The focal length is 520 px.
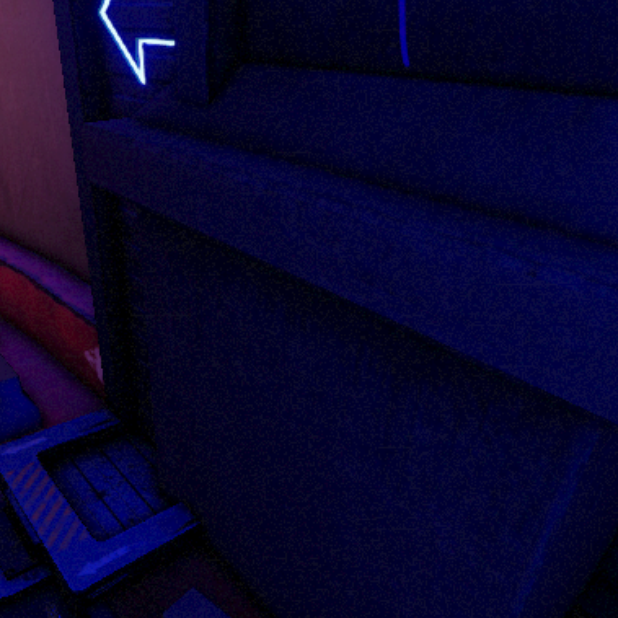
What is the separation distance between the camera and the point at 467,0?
101 inches

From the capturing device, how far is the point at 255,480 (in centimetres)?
421

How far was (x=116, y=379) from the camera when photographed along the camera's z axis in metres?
6.44

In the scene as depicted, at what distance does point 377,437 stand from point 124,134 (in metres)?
2.80

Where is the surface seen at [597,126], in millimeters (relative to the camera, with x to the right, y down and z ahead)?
(1153, -718, 2167)

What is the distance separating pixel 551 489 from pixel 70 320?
702 centimetres

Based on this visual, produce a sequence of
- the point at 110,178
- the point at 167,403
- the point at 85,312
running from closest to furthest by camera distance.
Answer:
the point at 110,178
the point at 167,403
the point at 85,312

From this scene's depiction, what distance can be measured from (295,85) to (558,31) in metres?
1.53

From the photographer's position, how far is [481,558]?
2652 millimetres

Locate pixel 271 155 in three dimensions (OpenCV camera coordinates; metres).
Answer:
(-0.22, -0.88, 3.15)

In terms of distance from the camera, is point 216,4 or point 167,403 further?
point 167,403

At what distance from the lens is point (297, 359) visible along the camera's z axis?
3418 millimetres

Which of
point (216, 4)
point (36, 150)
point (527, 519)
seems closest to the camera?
point (527, 519)

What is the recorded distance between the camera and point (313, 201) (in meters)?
2.59

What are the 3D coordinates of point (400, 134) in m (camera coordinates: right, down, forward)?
(0.46, -0.86, 2.70)

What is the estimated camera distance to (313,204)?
259cm

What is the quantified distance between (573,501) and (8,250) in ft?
32.0

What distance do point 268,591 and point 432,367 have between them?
123 inches

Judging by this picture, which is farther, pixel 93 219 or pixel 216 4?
pixel 93 219

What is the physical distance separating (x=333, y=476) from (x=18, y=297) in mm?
7596

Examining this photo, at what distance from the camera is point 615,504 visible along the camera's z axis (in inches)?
148

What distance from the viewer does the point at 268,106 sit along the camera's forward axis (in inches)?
133

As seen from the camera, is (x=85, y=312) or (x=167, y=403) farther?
(x=85, y=312)
